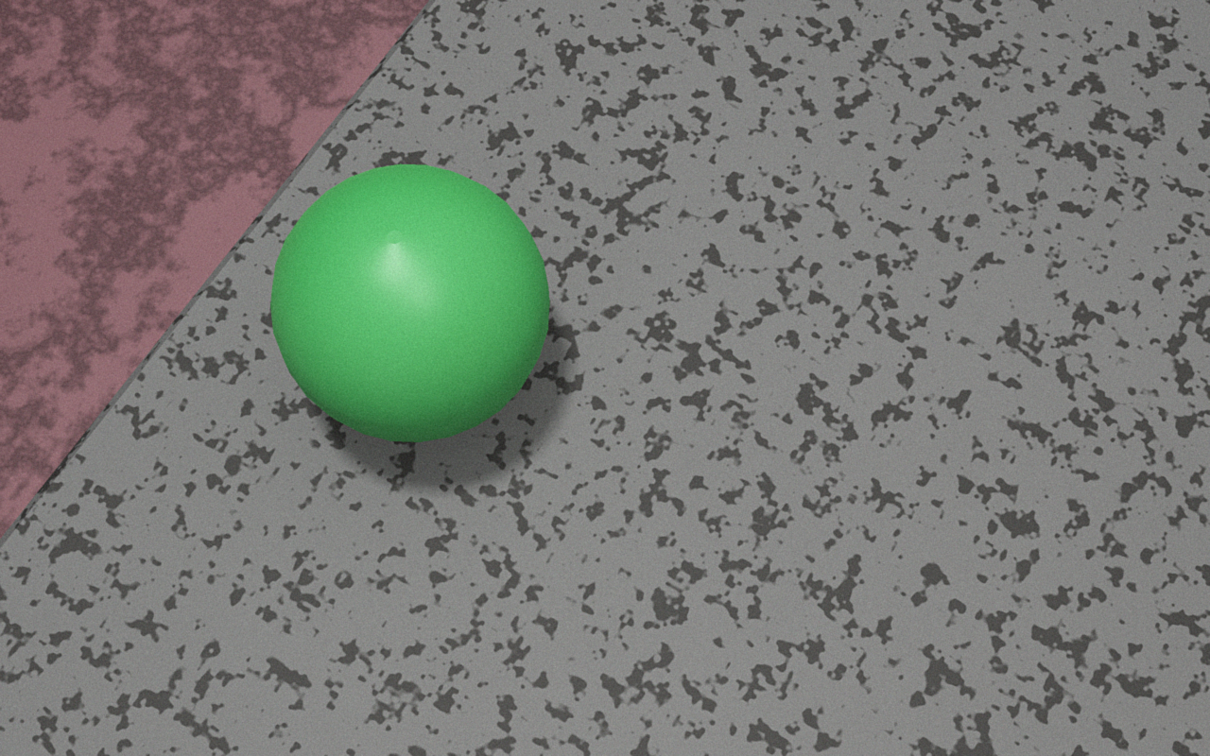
Of pixel (1041, 430) and the ball seen at (409, 302), the one nearer the lens is the ball seen at (409, 302).
The distance between the lens and pixel (80, 306) is 129.8 cm.
From the ball seen at (409, 302) to pixel (1041, 430) it is 10.0 cm.
Looking through the camera, pixel (448, 41) is about 27.3 cm away.
Measured in 3D, the distance from pixel (80, 306) to pixel (448, 41) is 110.0 cm.
